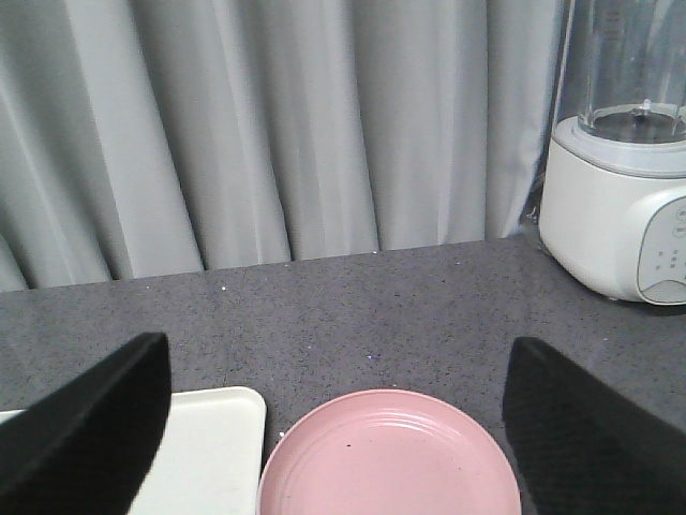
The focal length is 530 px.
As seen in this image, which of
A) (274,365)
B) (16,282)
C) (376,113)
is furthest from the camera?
(16,282)

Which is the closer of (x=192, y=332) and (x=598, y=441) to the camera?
(x=598, y=441)

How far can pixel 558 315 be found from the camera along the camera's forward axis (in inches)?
24.43

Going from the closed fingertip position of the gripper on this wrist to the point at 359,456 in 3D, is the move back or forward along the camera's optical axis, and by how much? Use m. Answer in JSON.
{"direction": "forward", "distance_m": 0.348}

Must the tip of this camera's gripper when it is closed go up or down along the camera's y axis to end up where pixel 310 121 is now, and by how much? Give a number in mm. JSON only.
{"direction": "up", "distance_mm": 190}

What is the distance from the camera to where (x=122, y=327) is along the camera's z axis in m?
0.67

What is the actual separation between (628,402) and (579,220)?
0.57 meters

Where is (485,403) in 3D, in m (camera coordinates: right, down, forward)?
(0.136, 0.155, 0.514)

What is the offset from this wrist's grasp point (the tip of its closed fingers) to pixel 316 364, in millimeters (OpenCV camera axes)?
(-29, 103, 461)

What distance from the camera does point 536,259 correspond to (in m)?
0.73

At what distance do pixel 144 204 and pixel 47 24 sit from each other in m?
0.24

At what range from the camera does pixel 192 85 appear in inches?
26.42

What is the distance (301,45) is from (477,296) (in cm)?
37.9

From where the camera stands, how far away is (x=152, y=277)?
2.538ft

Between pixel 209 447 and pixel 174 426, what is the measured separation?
50 millimetres

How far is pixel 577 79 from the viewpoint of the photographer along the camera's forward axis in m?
0.64

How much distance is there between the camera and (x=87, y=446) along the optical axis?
0.08 meters

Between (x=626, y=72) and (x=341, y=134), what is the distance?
343 millimetres

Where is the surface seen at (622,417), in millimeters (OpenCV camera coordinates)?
(44, 27, 84)

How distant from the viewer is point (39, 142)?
0.66 m

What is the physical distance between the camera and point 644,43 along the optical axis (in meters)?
0.59

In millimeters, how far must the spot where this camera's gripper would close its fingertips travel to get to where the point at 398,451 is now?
384

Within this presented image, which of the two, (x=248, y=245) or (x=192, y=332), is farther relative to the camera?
(x=248, y=245)

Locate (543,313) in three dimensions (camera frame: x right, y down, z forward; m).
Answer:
(0.235, 0.083, 0.627)

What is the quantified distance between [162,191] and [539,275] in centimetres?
50.7

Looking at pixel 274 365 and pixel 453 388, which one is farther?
pixel 274 365

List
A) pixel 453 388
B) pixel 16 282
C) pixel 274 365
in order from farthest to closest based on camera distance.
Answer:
pixel 16 282 → pixel 274 365 → pixel 453 388
